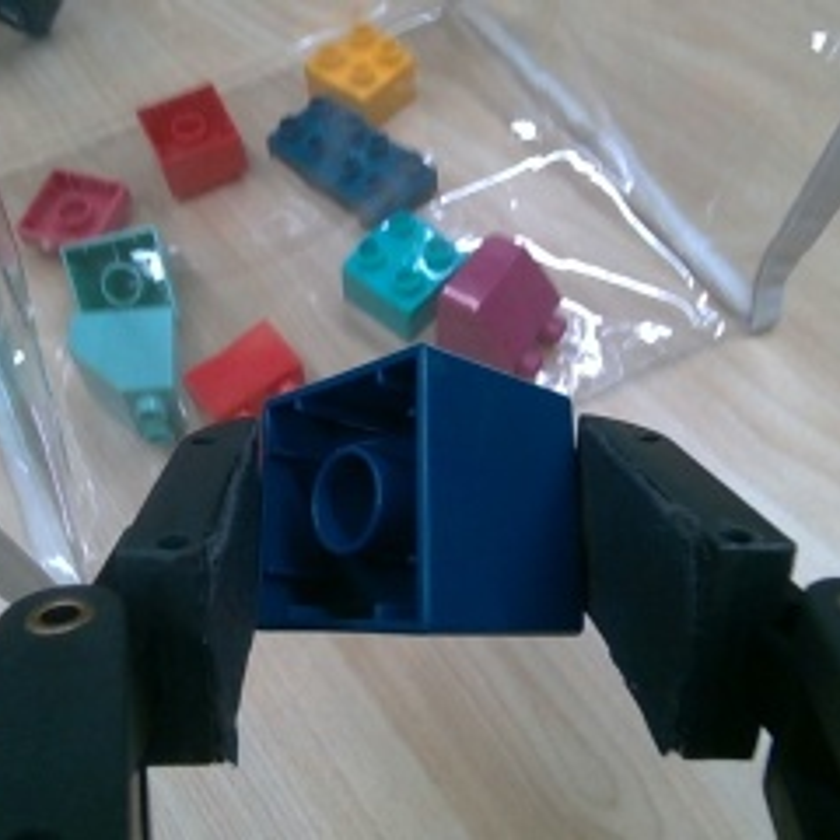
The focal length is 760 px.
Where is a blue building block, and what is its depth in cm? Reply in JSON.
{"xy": [334, 148], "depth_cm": 29.0}
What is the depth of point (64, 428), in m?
0.254
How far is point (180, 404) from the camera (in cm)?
23.9
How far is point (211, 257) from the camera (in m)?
0.284
